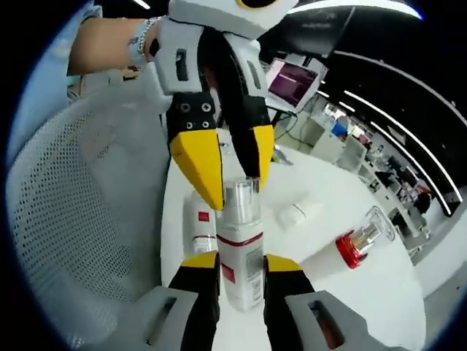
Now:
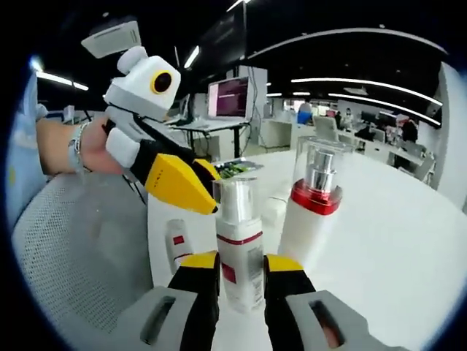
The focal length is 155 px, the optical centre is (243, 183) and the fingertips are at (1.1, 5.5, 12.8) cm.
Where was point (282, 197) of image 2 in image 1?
[302, 210]
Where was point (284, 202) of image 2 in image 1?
[304, 216]
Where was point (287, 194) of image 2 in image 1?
[307, 209]
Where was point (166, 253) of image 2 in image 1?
[182, 229]
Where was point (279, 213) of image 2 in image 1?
[296, 225]
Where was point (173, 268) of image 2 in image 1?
[189, 248]
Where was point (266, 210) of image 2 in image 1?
[287, 218]
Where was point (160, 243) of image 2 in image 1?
[177, 214]
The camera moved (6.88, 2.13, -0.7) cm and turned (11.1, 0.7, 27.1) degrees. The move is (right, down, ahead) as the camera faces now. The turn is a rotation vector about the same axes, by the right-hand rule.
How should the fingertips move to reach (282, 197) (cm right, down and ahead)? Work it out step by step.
In image 1: (302, 210)
Lens distortion: too large to triangulate
Depth ~ 29.0 cm
Right of the camera ~ 7.5 cm
Down from the camera ~ 2.8 cm
Offset = (right, down, depth) - fingertips = (7.5, 2.8, 29.0) - (1.1, 5.5, 12.8) = (6.4, -2.7, 16.2) cm
If I closed now, would that point be between the fingertips? no
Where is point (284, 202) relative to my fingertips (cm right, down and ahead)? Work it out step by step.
In image 1: (304, 216)
Lens distortion: too large to triangulate
Depth ~ 27.6 cm
Right of the camera ~ 7.7 cm
Down from the camera ~ 3.6 cm
Offset = (right, down, depth) - fingertips = (7.7, 3.6, 27.6) - (1.1, 5.5, 12.8) = (6.6, -1.9, 14.8) cm
If I closed now, would that point be between the fingertips? no
